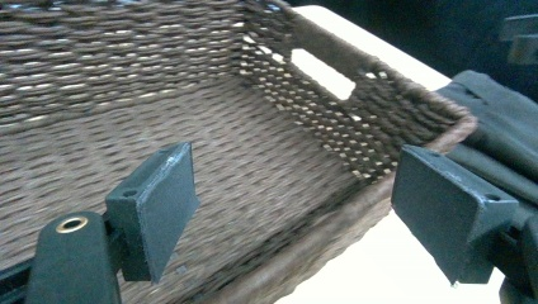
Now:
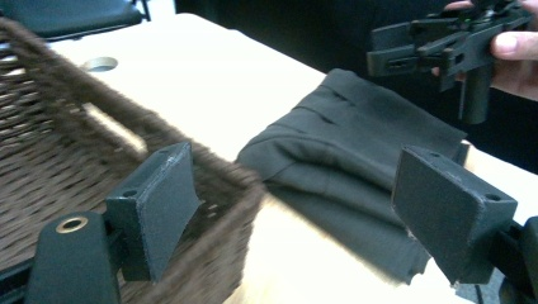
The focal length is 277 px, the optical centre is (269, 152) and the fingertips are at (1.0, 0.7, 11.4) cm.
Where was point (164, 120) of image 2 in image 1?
[387, 65]
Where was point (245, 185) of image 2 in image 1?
[459, 116]
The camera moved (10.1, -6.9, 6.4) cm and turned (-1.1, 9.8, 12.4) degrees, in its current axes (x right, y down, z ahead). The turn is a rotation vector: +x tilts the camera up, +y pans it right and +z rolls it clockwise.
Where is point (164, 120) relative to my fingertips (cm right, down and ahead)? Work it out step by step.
In image 1: (387, 65)
Lens distortion: small
Corrected for the turn = (387, 65) rotated by (1.1, -9.8, -12.4) degrees = (315, 46)
Shift in x = 315 - 164 = 151 px
Pixels from centre = 315 - 269 = 46 px
Depth = (focal length * move right - pixels from centre * move ahead) / shift = (277 * 10.1 - 46 * 6.4) / 151 = (2797.7 - 294.4) / 151 = 2503.3 / 151 = 16.6 cm
Right of the camera = (x - centre x) * depth / focal length = (164 - 269) * 16.6 / 277 = -6.3 cm
Down from the camera = (y - centre y) * depth / focal length = (120 - 152) * 16.6 / 277 = -1.9 cm
Offset = (right, down, depth) - fingertips = (-6.3, -1.9, 16.6) - (1.0, 0.7, 11.4) = (-7.3, -2.6, 5.2) cm
Between the fingers? no
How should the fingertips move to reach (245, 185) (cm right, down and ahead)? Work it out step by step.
In image 1: (459, 116)
Lens distortion: small
Corrected for the turn = (459, 116) rotated by (1.1, -9.8, -12.4) degrees = (386, 82)
Shift in x = 386 - 245 = 141 px
Pixels from centre = 386 - 269 = 117 px
Depth = (focal length * move right - pixels from centre * move ahead) / shift = (277 * 10.1 - 117 * 6.4) / 141 = (2797.7 - 748.8) / 141 = 2048.9 / 141 = 14.5 cm
Right of the camera = (x - centre x) * depth / focal length = (245 - 269) * 14.5 / 277 = -1.3 cm
Down from the camera = (y - centre y) * depth / focal length = (185 - 152) * 14.5 / 277 = 1.7 cm
Offset = (right, down, depth) - fingertips = (-1.3, 1.7, 14.5) - (1.0, 0.7, 11.4) = (-2.3, 1.0, 3.1) cm
Between the fingers? no
